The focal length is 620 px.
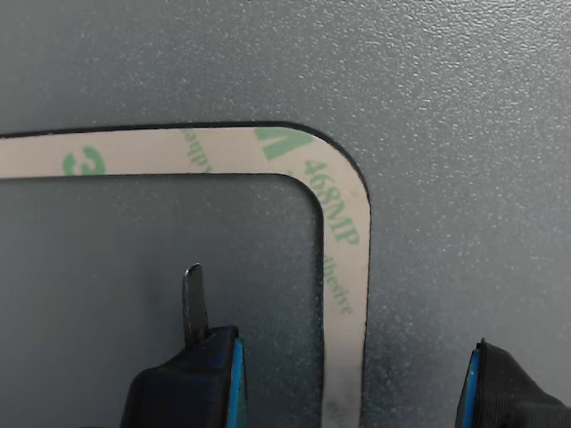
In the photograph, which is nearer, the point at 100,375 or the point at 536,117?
the point at 536,117

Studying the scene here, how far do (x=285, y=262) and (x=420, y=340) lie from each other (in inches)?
1.68

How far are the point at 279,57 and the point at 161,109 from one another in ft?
0.102

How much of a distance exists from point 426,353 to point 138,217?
0.279 ft

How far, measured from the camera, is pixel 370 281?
155mm

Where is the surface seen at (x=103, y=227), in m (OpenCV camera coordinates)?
(-0.051, 0.000, 0.155)

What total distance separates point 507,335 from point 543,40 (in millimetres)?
80

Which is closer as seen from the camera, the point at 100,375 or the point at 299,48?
the point at 299,48

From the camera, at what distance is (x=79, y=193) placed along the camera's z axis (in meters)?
0.152

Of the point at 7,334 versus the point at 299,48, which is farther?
the point at 7,334

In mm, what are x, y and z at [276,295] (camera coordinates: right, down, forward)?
(-5, 17, 159)

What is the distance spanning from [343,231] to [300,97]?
0.033 metres

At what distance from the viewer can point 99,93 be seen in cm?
14.2

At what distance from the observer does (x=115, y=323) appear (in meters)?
0.167

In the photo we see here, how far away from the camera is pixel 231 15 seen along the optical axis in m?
0.133

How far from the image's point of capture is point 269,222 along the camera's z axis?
0.496 ft

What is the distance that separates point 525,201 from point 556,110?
25mm

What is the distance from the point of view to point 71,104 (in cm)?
14.3

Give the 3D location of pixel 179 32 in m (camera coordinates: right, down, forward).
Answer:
(-0.027, -0.046, 0.135)

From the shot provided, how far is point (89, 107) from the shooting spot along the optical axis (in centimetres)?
14.3

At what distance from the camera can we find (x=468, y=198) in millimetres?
145
